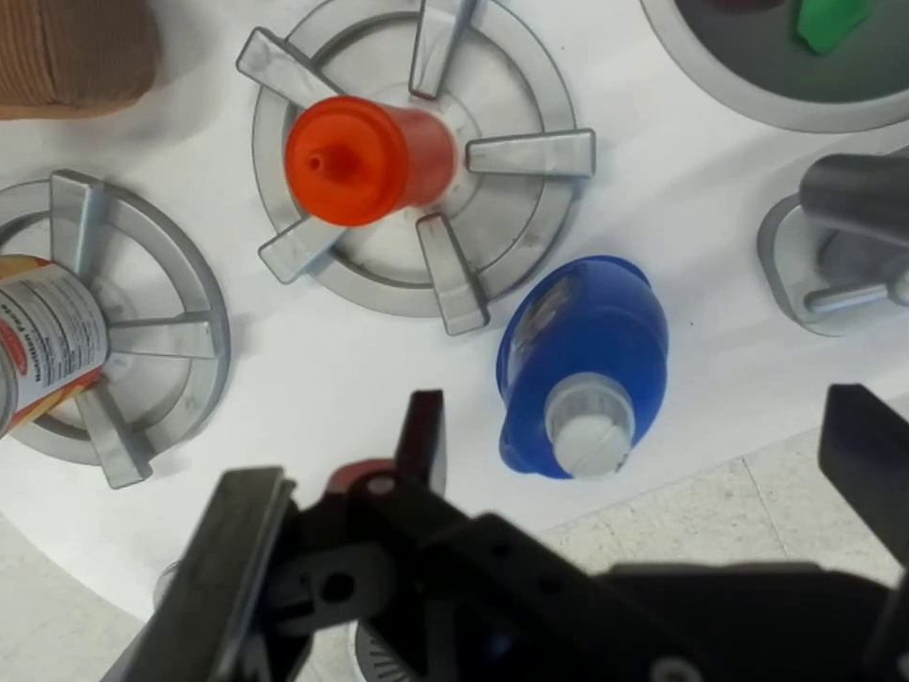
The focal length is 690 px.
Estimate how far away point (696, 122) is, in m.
0.27
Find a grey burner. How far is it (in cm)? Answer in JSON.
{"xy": [531, 152], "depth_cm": 26.1}
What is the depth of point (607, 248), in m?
0.28
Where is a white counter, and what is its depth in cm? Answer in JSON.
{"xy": [720, 378], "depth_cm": 29.4}
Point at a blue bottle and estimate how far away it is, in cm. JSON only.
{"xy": [591, 356], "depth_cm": 20.1}
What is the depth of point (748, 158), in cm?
27.2
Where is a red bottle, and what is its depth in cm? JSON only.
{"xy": [361, 161], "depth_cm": 18.7}
